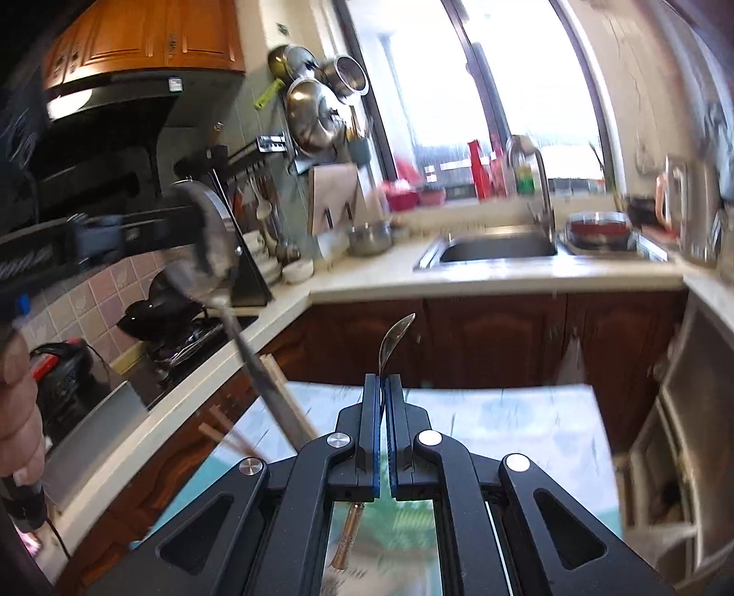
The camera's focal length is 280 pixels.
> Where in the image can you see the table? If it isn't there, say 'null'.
(505, 412)
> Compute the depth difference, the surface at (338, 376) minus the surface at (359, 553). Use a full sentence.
Seen from the camera, the surface at (338, 376) lies further off than the surface at (359, 553) by about 68.0 centimetres.
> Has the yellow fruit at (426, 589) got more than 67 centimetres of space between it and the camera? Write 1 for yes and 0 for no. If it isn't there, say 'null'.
null
